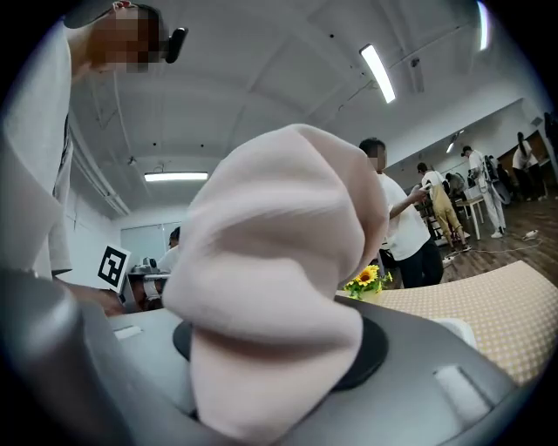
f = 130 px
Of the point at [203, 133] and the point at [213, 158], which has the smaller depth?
The point at [203, 133].
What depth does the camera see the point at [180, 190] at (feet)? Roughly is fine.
10 ft.
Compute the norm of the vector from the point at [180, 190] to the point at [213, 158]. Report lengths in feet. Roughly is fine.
4 ft.
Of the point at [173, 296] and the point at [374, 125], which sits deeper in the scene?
The point at [374, 125].
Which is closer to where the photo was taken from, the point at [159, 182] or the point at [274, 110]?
The point at [274, 110].
